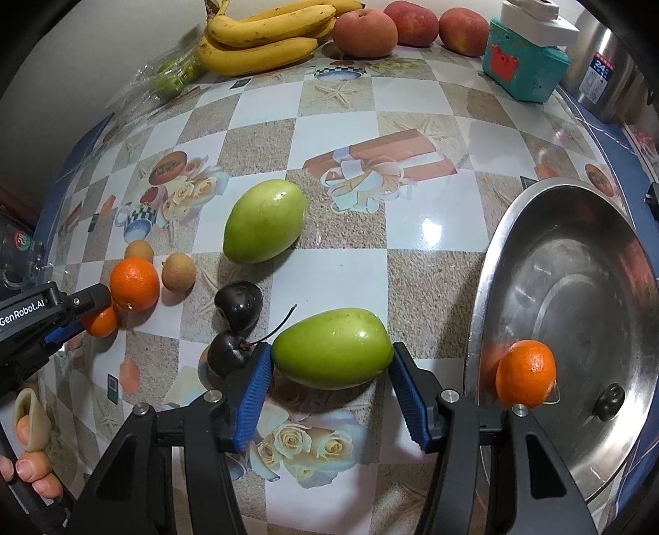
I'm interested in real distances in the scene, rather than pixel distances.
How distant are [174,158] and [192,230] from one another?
0.10 metres

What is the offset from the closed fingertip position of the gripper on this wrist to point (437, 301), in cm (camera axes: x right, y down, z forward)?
(6.0, -2.6, 0.2)

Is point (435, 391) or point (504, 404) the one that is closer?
point (435, 391)

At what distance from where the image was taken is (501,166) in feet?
0.47

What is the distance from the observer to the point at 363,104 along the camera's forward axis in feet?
0.57

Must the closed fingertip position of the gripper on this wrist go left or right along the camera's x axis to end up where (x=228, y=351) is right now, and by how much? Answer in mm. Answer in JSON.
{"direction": "left", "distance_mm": 53}

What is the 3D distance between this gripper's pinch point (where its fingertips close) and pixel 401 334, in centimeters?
3.9

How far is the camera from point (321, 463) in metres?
0.12

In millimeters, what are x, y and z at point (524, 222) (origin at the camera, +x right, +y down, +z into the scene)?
(111, -34, 109)

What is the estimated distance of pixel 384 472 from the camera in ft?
0.36

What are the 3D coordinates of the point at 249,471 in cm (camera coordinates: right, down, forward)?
(-4.9, 11.8, 12.1)

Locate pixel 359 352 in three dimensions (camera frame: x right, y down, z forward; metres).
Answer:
(0.013, 0.028, 0.099)

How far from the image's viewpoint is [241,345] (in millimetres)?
127

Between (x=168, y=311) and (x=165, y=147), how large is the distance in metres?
0.19

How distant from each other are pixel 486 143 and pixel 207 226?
0.23m

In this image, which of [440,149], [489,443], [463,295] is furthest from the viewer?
[440,149]

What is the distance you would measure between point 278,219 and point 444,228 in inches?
3.84

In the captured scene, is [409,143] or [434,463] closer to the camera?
[434,463]

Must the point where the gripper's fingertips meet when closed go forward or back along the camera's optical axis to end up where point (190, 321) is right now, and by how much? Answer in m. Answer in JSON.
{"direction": "forward", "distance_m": 0.022}

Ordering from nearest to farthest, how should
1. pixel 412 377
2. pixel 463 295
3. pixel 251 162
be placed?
pixel 412 377, pixel 463 295, pixel 251 162

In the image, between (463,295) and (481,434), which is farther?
(463,295)

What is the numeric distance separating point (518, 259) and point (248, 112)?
0.25 m

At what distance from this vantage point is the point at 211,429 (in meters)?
0.06

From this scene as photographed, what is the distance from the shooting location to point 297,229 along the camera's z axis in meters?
0.13

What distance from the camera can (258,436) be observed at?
0.13 meters

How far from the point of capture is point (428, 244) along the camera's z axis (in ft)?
0.46

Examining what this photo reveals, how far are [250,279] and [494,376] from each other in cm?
15.6
